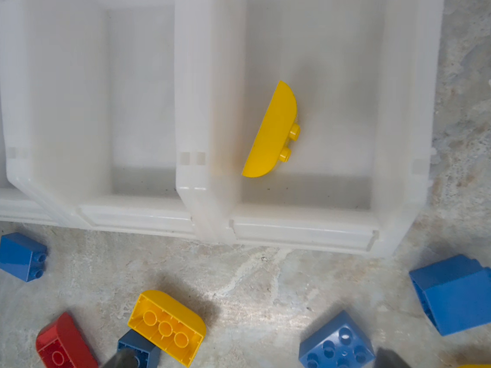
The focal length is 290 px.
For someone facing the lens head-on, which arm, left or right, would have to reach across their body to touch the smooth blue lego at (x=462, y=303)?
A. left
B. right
B
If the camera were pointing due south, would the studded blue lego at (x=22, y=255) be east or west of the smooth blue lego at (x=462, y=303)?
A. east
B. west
A
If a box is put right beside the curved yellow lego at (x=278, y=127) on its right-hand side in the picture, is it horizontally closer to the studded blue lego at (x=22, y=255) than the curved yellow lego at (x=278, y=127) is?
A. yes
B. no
B
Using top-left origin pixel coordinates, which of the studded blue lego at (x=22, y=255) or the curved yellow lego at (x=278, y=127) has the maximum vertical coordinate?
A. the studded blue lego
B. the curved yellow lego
A
